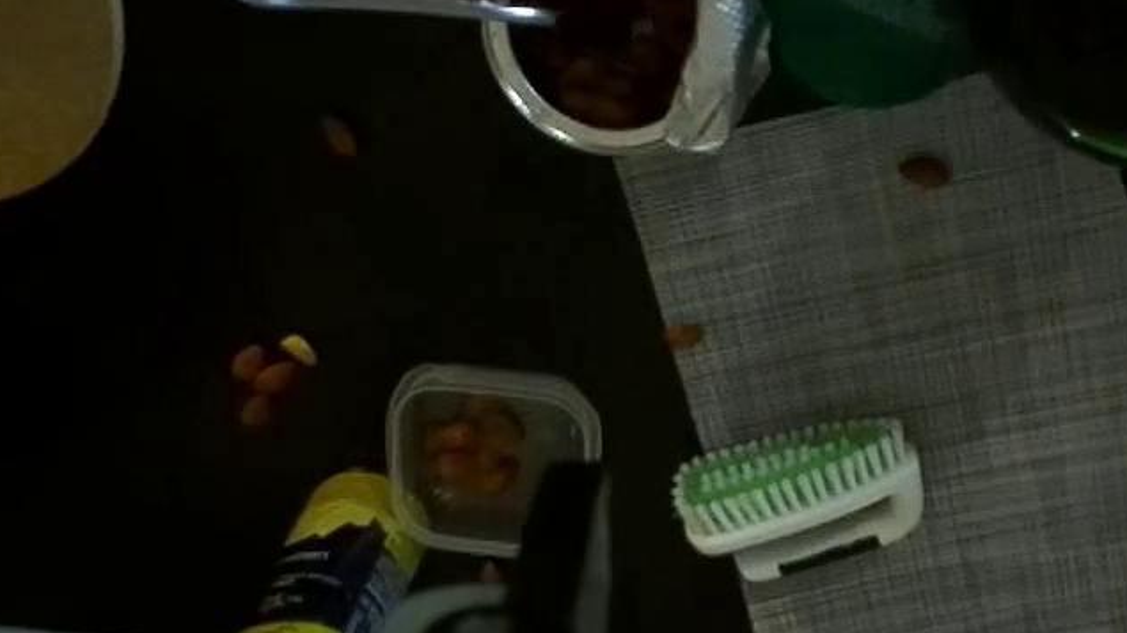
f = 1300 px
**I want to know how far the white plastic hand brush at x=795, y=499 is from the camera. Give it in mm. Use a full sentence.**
Seen from the camera, the white plastic hand brush at x=795, y=499 lies at a depth of 548 mm.

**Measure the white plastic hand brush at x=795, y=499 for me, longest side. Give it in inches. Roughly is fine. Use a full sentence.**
The longest visible dimension of the white plastic hand brush at x=795, y=499 is 4 in.

